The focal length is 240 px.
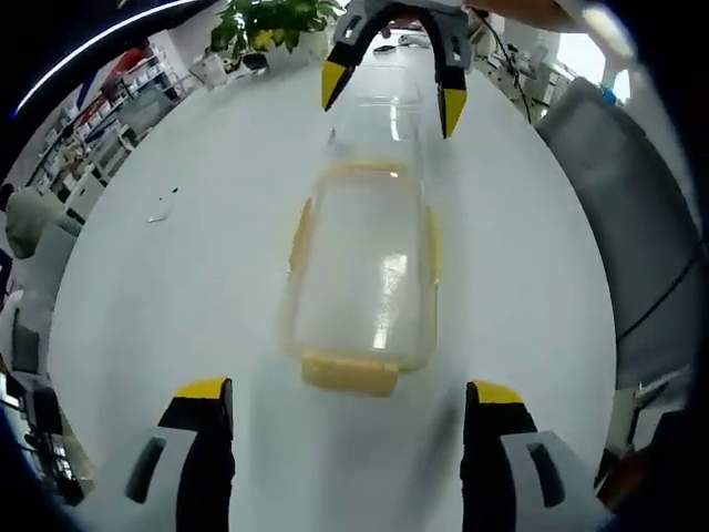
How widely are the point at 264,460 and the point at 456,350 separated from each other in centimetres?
16.6

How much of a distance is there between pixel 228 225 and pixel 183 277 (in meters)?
0.08

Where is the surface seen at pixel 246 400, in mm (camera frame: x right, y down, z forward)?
(-80, 96, 148)

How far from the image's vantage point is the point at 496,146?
0.769 feet

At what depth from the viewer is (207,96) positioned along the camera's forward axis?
55.5 cm

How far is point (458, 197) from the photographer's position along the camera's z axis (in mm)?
203

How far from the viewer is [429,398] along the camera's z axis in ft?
0.45

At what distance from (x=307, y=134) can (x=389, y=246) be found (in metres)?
0.21

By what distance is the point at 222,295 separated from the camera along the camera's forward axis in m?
0.19

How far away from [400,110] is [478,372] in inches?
13.87

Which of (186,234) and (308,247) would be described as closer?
(308,247)

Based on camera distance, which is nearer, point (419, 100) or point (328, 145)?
point (328, 145)

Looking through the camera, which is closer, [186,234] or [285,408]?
[285,408]

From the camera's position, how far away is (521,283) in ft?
0.52

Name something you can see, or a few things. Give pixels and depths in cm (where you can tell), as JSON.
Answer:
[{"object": "near-end yellow latch", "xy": [349, 374], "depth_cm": 14.9}, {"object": "clear rectangular plastic food container", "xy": [366, 277]}, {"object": "green potted plant", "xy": [271, 22]}, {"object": "white round table", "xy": [166, 288], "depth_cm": 20.1}]

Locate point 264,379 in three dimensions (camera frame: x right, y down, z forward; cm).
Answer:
(-6.5, 7.8, 15.4)

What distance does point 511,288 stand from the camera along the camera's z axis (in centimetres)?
15.9

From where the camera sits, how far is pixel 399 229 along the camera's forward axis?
0.633ft
